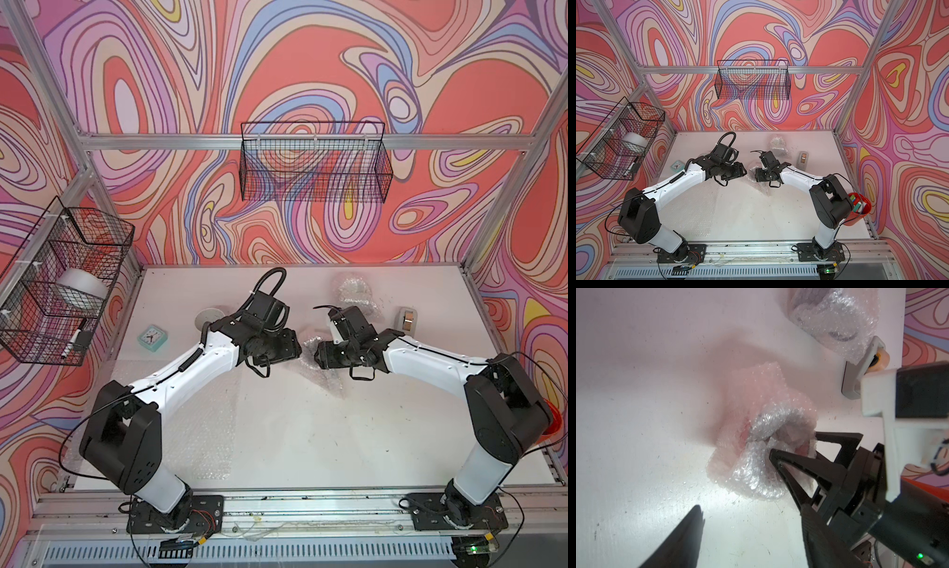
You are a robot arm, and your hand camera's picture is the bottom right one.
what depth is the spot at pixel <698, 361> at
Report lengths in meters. 0.198 m, roughly.
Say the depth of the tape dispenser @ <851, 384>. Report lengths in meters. The tape dispenser @ <851, 384> sits about 0.348 m away.
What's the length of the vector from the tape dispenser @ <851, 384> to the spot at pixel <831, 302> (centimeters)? They're about 18.3 cm apart.
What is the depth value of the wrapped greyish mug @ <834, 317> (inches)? About 9.0 in from the camera.
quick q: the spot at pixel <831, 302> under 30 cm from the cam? Yes.
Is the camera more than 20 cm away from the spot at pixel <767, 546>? Yes.
